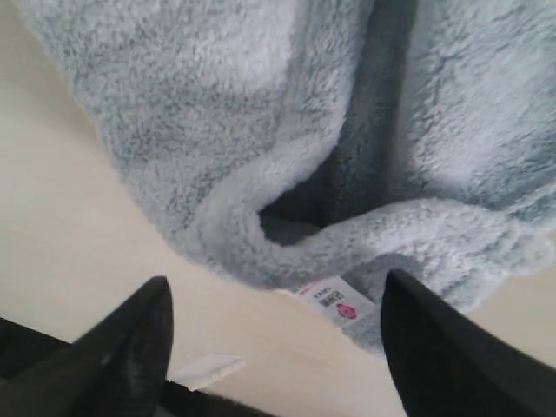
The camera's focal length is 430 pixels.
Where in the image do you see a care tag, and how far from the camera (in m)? (334, 304), 0.18m
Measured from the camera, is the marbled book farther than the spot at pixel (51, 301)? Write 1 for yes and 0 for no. not in the image
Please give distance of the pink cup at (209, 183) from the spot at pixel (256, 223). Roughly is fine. pink cup not found
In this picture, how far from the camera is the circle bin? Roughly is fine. not in the image
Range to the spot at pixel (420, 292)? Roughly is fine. ~0.10m
